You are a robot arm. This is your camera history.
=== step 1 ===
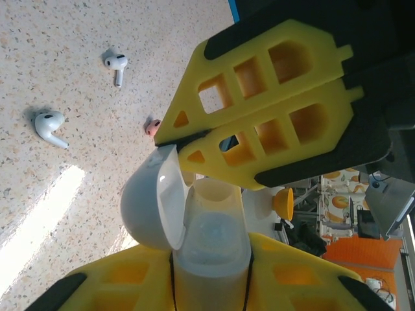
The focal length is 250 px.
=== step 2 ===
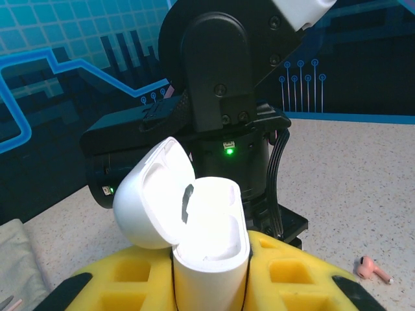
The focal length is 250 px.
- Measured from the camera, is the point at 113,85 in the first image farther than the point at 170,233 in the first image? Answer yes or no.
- yes
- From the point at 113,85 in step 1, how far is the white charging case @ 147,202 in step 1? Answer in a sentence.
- It comes to 23.1 cm.
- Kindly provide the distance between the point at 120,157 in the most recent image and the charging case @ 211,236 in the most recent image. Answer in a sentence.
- It's about 11.4 cm.
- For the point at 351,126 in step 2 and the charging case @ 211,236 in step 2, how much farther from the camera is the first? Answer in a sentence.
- The point at 351,126 in step 2 sits 50.1 cm further back.
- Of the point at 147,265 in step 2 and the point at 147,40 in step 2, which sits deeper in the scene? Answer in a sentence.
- The point at 147,40 in step 2 is more distant.
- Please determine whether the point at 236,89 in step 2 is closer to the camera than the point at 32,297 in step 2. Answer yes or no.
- yes
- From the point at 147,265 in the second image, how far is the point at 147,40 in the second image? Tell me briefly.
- Estimated: 71.3 cm.
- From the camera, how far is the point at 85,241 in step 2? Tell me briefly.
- Maybe 40.7 cm.
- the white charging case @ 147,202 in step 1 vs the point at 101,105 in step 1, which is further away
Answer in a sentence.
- My answer is the point at 101,105 in step 1.
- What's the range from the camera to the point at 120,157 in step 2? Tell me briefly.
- Close to 16.7 cm.
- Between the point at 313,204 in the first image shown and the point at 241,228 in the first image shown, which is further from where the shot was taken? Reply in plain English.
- Looks like the point at 313,204 in the first image shown.
